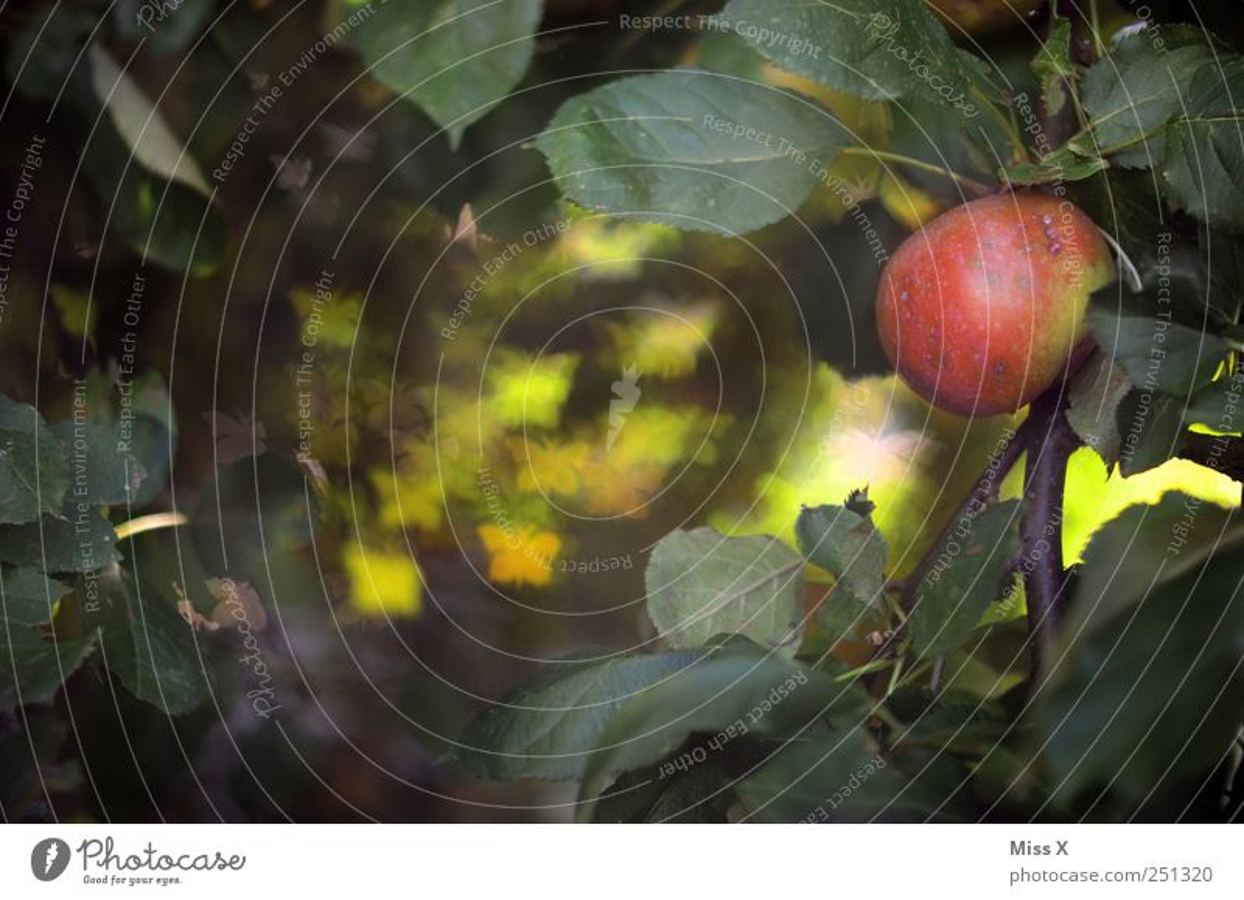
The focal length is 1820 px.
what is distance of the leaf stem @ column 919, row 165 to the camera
The range from the camera to the leaf stem @ column 919, row 165 is 20.9 inches.
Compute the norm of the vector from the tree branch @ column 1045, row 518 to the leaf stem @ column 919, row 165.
In the real scene, the tree branch @ column 1045, row 518 and the leaf stem @ column 919, row 165 are separated by 4.4 inches, point to point.
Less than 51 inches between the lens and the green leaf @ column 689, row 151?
Yes
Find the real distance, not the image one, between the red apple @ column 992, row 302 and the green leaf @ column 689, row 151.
The distance of the red apple @ column 992, row 302 from the green leaf @ column 689, row 151 is about 3.8 inches.
